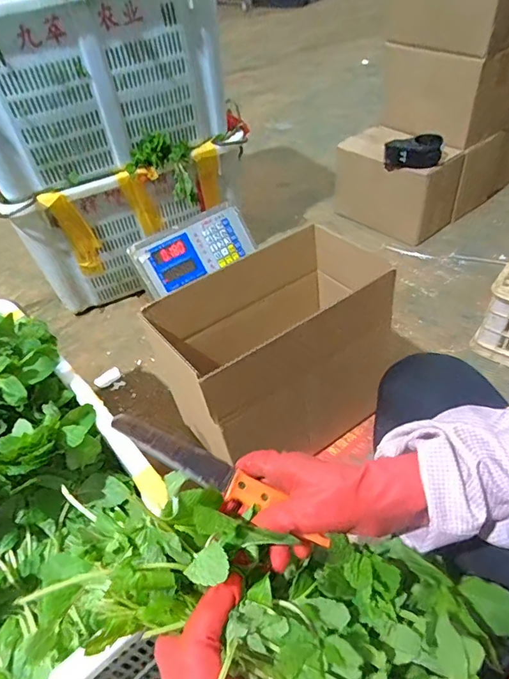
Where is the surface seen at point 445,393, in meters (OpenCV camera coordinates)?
(0.209, 0.060, 0.483)

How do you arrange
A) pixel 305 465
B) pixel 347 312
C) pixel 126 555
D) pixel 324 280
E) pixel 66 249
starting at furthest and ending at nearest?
pixel 66 249 > pixel 324 280 > pixel 347 312 > pixel 305 465 > pixel 126 555

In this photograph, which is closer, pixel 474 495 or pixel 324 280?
pixel 474 495

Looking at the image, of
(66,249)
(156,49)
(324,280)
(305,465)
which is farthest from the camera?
(66,249)

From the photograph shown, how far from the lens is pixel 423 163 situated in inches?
49.05

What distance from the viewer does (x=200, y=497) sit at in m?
0.34

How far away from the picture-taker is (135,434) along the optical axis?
0.36 metres

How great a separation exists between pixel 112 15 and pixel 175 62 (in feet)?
0.48

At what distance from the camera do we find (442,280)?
1236 mm

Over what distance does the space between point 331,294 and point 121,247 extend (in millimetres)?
646

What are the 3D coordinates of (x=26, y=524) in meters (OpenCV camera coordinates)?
(-0.276, 0.225, 0.527)

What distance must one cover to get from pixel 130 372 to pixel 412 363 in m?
0.78

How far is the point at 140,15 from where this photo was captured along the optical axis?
95.4cm

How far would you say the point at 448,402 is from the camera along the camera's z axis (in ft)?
1.58

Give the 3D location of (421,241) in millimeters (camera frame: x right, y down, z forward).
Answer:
(507, -289, 1384)

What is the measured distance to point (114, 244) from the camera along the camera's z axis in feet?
3.93

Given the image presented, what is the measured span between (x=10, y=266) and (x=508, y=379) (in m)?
1.53

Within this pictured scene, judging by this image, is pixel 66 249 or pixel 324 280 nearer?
pixel 324 280

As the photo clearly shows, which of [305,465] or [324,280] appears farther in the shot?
[324,280]

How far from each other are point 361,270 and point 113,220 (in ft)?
2.28

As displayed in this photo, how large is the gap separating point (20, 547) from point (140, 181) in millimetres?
869

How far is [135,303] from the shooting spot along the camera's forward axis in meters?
1.25

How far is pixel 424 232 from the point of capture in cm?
136.5
